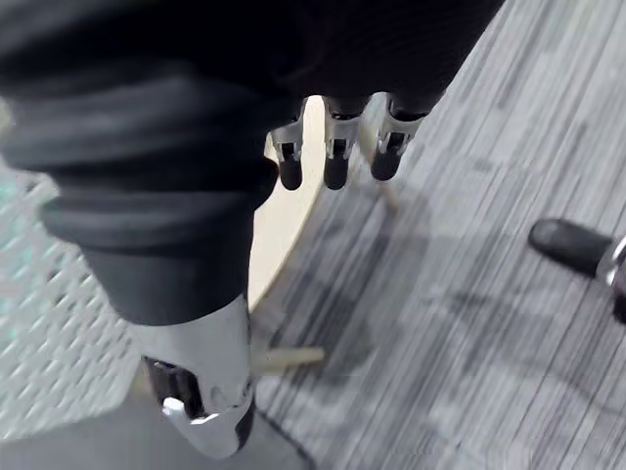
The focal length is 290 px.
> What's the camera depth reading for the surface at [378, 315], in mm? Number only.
585
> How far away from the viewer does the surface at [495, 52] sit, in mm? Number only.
624
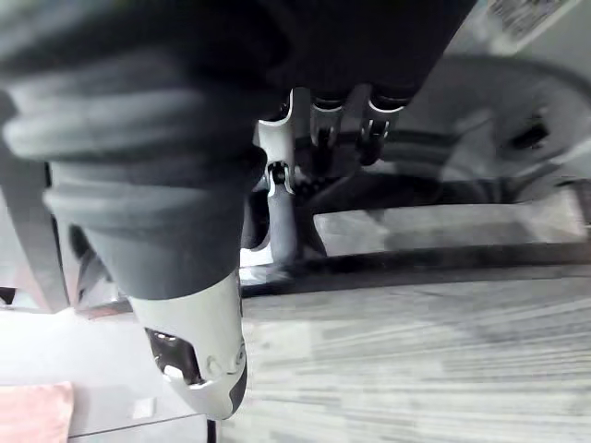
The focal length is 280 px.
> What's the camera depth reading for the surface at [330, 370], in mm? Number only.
880
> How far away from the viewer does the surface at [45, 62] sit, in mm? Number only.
39
